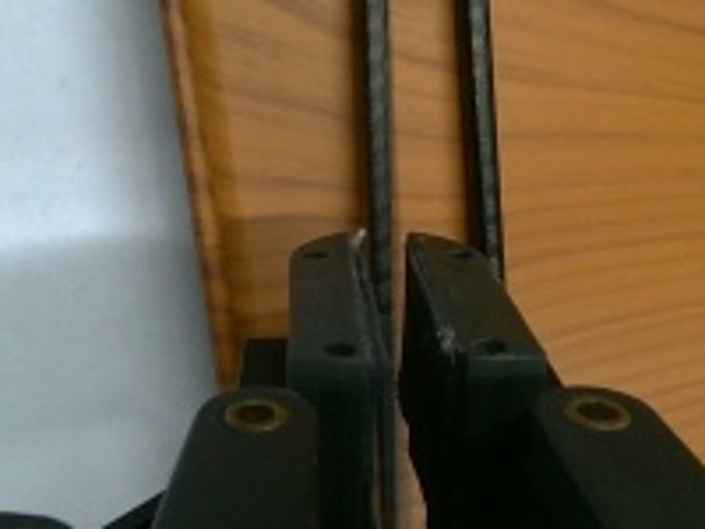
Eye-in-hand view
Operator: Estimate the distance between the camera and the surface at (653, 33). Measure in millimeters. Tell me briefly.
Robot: The surface at (653, 33) sits 153mm from the camera.
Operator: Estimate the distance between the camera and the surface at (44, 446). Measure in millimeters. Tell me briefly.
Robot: The surface at (44, 446) sits 104mm from the camera.
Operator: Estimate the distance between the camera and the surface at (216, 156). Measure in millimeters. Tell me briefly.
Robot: The surface at (216, 156) sits 116mm from the camera.
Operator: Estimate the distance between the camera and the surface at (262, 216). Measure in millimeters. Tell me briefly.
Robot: The surface at (262, 216) sits 118mm from the camera.
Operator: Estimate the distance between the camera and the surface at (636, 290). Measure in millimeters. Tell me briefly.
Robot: The surface at (636, 290) sits 144mm from the camera.
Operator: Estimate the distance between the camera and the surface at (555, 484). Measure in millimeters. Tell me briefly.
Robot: The surface at (555, 484) sits 67mm from the camera.
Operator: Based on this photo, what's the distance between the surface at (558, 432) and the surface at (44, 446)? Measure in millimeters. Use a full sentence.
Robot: A straight line from the surface at (558, 432) to the surface at (44, 446) would be 71mm long.
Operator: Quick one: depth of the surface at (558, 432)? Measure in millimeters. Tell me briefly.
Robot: The surface at (558, 432) appears at a camera distance of 70mm.
